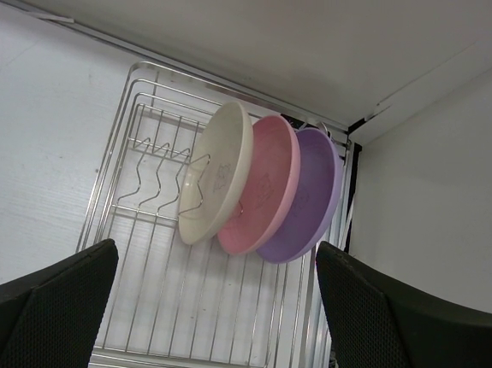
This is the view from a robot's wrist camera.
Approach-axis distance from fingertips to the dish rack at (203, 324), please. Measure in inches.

4.1 in in the pointing direction.

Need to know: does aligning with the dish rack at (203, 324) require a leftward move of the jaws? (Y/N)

Y

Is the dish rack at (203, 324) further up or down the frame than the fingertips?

In the frame, the dish rack at (203, 324) appears further down.

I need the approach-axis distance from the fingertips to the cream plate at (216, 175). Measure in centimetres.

It's 25.4 cm.

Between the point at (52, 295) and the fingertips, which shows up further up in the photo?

In the photo, the fingertips appear further up.

